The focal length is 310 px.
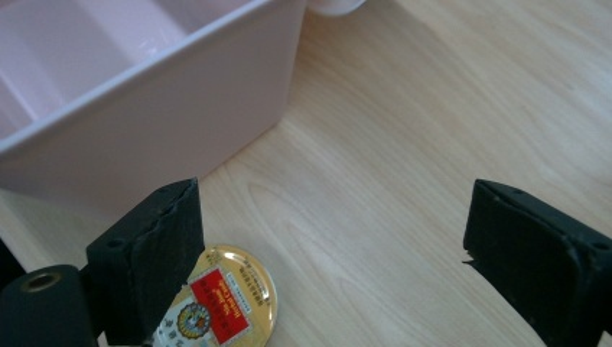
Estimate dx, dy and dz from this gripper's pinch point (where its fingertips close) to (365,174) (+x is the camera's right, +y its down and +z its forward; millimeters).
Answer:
(37, -6, 124)

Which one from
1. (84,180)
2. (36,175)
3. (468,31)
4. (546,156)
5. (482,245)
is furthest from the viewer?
(468,31)

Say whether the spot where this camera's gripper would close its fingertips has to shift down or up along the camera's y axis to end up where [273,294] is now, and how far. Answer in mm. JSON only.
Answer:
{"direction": "down", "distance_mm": 62}

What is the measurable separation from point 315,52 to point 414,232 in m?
0.17

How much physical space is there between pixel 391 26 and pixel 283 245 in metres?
0.22

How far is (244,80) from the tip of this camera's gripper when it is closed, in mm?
79

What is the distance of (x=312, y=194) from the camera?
8.87 inches

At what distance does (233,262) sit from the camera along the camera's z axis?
181 mm

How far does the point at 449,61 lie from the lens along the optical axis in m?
0.29

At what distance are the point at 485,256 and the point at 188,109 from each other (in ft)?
0.42

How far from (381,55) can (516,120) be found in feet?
0.43

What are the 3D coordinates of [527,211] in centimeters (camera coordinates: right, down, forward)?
(5.1, 0.9, 7.2)

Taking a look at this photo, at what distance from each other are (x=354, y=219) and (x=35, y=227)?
0.670 ft

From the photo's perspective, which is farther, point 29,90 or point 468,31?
point 468,31

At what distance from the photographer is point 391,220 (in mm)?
227

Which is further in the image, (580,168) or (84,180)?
(580,168)

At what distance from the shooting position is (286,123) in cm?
24.1

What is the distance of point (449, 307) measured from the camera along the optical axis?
21.3 cm

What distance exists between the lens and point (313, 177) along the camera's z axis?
9.05 inches

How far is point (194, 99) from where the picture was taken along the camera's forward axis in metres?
0.14

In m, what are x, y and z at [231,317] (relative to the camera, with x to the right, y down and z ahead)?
(-0.041, 0.079, 0.172)

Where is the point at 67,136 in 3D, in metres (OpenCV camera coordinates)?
(-0.080, -0.012, 0.105)

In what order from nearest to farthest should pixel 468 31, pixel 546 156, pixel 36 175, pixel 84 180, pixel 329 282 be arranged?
pixel 36 175 → pixel 84 180 → pixel 329 282 → pixel 546 156 → pixel 468 31

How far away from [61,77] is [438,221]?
296mm

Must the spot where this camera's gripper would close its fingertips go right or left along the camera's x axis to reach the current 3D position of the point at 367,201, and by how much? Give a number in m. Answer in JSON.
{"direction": "right", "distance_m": 0.036}

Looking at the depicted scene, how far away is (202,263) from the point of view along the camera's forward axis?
17.9cm

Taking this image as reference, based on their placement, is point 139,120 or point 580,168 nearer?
point 139,120
